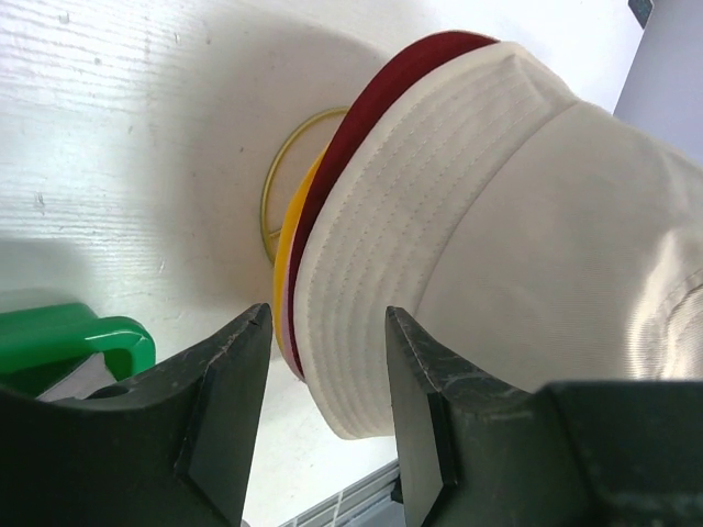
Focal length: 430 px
### The hat seen at (497, 209) left of the gripper?
no

### Along the line the hand is pointing, how far ahead of the fingertips does the hat seen at (497, 209) lie, in millimetres? Leave out the unit.
43

